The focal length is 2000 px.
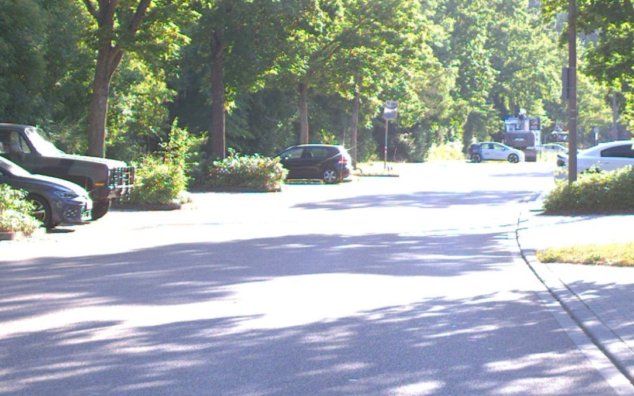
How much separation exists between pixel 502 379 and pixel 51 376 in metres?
2.75

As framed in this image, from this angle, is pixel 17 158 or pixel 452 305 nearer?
pixel 452 305

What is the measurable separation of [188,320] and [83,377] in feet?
12.3

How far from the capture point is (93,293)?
18.7 meters

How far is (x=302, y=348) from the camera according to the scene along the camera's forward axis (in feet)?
46.0

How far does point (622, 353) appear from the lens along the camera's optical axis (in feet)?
45.5

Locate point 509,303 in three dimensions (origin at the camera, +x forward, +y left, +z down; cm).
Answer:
(1779, -171, 93)

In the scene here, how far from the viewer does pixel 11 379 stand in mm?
12122

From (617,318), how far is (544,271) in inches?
246

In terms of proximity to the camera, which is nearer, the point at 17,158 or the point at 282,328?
the point at 282,328

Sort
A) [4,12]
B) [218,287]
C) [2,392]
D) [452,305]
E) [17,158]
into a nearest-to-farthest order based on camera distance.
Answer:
[2,392] → [452,305] → [218,287] → [17,158] → [4,12]

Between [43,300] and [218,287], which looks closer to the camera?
[43,300]

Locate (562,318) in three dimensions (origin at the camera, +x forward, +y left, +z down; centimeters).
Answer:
(1634, -201, 98)

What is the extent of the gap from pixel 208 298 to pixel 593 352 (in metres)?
4.81

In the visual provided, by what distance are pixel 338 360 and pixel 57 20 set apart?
4365cm

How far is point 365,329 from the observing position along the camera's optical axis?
608 inches

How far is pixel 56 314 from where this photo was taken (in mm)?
16426

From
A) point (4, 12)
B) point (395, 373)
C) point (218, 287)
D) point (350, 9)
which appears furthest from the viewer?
point (350, 9)

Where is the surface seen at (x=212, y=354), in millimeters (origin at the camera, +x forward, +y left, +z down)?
(13484, 702, 1041)

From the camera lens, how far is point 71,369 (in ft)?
41.3

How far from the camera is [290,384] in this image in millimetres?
12029

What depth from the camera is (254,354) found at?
13526 mm

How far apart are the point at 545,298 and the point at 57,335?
211 inches
